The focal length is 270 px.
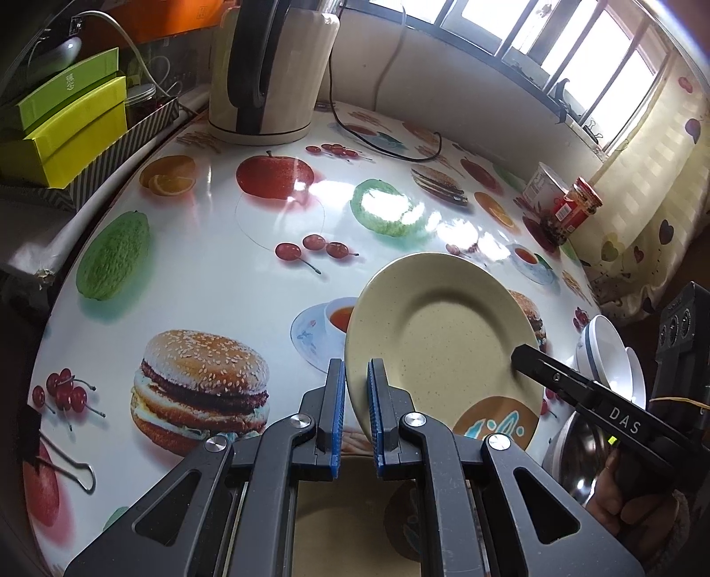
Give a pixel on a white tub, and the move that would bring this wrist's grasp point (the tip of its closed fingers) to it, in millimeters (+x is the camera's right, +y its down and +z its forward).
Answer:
(543, 187), offset (373, -251, 275)

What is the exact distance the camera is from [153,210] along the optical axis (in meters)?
0.19

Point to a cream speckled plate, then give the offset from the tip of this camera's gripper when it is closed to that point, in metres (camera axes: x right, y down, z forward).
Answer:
(443, 328), offset (0.055, -0.016, 0.027)

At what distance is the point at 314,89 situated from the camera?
0.26m

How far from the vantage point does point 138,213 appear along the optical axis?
0.604ft

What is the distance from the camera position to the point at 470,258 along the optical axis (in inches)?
11.22

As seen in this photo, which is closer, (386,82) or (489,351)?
(489,351)

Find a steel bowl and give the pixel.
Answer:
(577, 448)

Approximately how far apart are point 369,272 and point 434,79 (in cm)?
46.0

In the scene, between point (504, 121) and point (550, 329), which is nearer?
point (550, 329)

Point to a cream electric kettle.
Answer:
(270,71)

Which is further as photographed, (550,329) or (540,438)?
(550,329)

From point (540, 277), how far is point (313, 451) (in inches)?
15.28

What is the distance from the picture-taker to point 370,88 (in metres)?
0.42

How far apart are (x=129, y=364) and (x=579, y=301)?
57.6 centimetres

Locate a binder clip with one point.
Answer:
(66,465)

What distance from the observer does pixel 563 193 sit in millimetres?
369

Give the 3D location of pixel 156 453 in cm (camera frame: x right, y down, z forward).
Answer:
(-12.0, 9.5, 11.3)

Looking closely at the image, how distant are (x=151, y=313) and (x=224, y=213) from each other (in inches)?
4.25

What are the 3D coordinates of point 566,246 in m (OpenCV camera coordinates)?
(0.447, -0.108, 0.436)

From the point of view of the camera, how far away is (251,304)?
7.19 inches

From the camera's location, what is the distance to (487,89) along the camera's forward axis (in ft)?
1.26

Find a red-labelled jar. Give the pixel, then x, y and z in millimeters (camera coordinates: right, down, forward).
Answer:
[577, 208], at (388, -155, 335)
